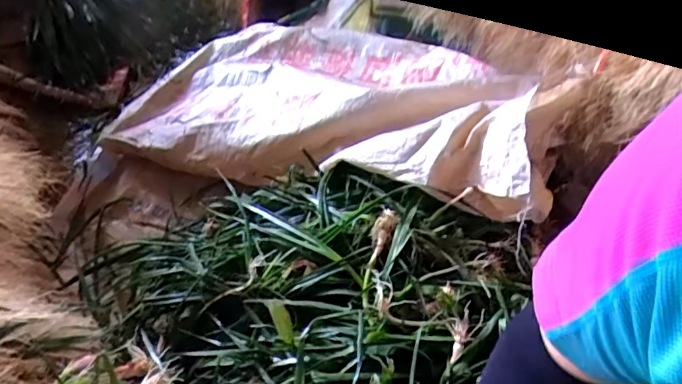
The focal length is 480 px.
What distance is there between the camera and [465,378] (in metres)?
0.59

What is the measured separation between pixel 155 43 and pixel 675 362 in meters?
1.44

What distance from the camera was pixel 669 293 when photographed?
0.639 feet

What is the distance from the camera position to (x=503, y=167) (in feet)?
2.26

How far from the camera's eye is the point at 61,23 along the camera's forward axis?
1.34 m

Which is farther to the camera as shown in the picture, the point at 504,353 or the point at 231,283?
the point at 231,283

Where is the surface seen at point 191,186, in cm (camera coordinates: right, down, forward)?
(-30.7, -1.2, 99.3)

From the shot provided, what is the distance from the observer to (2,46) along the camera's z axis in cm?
130.2

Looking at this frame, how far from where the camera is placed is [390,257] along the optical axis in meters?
0.67

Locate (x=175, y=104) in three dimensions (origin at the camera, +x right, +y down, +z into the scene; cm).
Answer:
(-38.1, -20.1, 111.2)

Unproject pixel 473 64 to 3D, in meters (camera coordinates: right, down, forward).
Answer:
(0.213, -0.204, 0.774)

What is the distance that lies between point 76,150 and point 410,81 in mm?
801

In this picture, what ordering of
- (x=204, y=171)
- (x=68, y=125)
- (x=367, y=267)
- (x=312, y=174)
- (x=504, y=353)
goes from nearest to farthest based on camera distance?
(x=504, y=353) < (x=367, y=267) < (x=312, y=174) < (x=204, y=171) < (x=68, y=125)

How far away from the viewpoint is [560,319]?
28.2 cm

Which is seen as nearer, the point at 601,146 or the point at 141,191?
the point at 601,146

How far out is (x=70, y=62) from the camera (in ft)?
4.21

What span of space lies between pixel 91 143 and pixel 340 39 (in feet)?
2.12

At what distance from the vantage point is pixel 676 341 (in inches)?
7.70

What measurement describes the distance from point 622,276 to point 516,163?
0.48 meters

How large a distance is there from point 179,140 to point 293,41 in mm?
343

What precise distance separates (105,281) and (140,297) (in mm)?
206

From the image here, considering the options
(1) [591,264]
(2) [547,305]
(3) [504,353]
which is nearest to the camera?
(1) [591,264]

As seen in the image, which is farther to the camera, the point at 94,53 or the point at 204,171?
the point at 94,53
